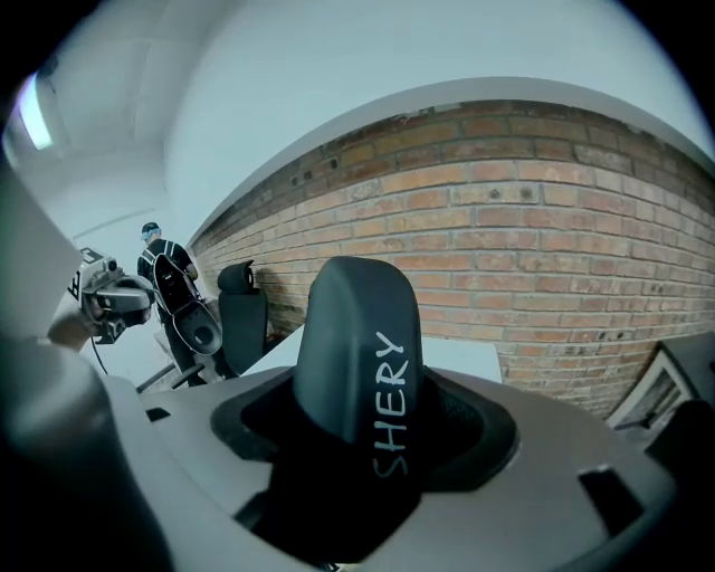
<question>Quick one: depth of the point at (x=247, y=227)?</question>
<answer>33.9 in</answer>
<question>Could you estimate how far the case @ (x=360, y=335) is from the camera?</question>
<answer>3.3 in</answer>
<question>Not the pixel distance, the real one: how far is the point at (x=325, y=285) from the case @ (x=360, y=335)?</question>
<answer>1.5 in</answer>
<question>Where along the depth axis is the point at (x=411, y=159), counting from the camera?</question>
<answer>15.2 in</answer>
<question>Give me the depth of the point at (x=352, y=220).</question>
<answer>21.5 in</answer>
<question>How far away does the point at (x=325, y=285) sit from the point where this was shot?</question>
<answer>4.1 in</answer>
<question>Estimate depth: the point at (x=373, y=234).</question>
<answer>20.9 in</answer>
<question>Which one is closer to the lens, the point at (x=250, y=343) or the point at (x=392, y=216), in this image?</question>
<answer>the point at (x=392, y=216)</answer>
